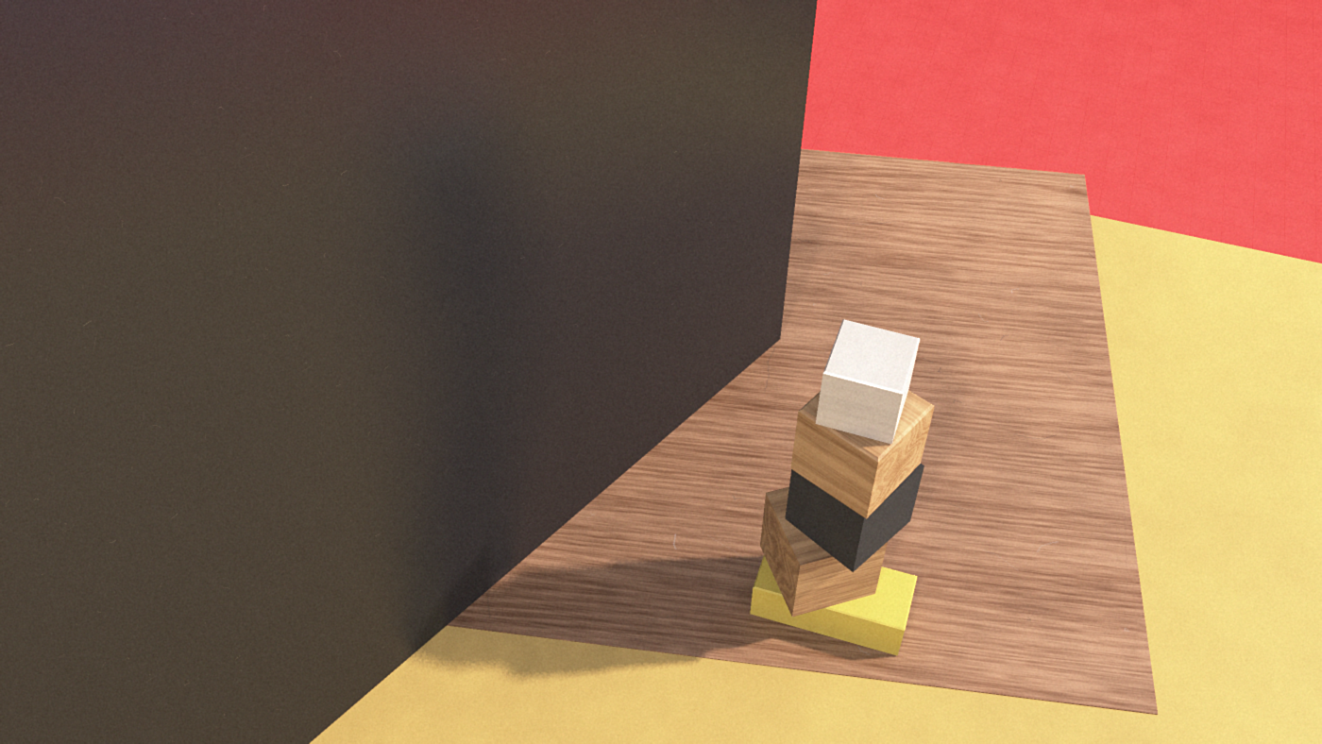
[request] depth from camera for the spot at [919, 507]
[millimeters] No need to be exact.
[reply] 545
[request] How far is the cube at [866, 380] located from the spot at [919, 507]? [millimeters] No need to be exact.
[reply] 162
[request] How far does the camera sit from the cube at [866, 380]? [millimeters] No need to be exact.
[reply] 399
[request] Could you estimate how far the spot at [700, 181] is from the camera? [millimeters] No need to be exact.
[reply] 480
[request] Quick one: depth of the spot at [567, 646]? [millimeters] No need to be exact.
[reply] 499
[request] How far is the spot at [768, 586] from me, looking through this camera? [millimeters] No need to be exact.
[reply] 495
